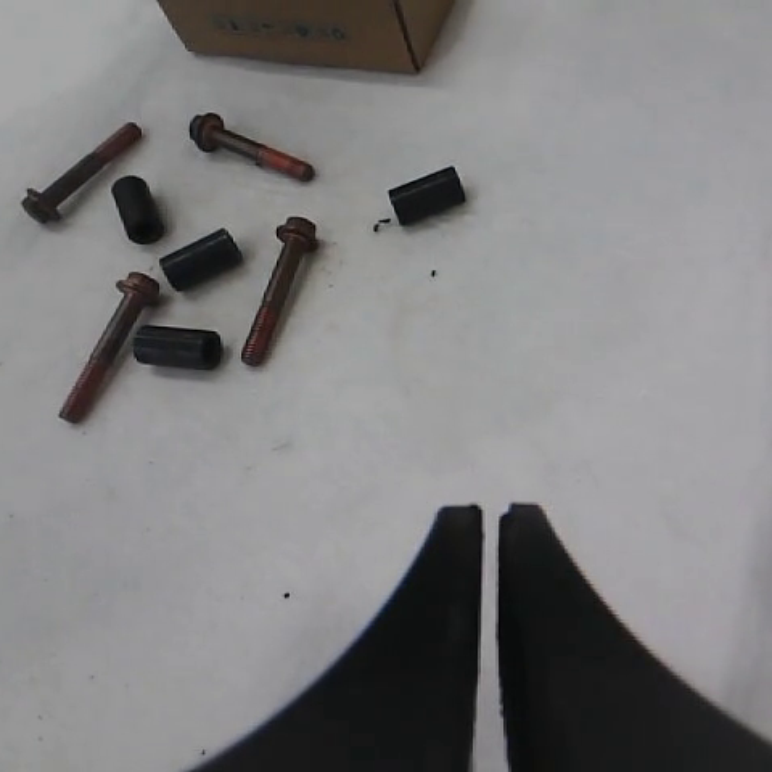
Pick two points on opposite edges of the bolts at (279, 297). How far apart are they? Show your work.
Physical size ~ 7.2 cm
Edge pixels: (261, 364), (302, 218)
Size in pixels = sqrt((302 - 261)**2 + (364 - 218)**2) = 152 px
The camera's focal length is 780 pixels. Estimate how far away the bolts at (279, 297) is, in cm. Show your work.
Depth = focal length * physical size / size in pixels = 780 * 7.2 / 152 = 36.9 cm
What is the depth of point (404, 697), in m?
0.070
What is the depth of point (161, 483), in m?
0.333
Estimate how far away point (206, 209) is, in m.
0.408
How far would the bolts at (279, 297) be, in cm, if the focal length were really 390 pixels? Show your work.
Depth = focal length * physical size / size in pixels = 390 * 7.2 / 152 = 18.5 cm
